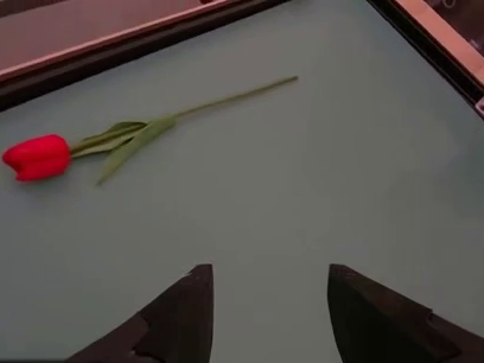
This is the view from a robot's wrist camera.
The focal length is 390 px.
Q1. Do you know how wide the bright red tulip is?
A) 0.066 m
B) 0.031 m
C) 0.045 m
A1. B) 0.031 m

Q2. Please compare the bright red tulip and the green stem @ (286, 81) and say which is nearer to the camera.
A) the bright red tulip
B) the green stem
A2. A) the bright red tulip

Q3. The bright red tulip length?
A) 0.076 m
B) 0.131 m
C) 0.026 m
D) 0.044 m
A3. D) 0.044 m

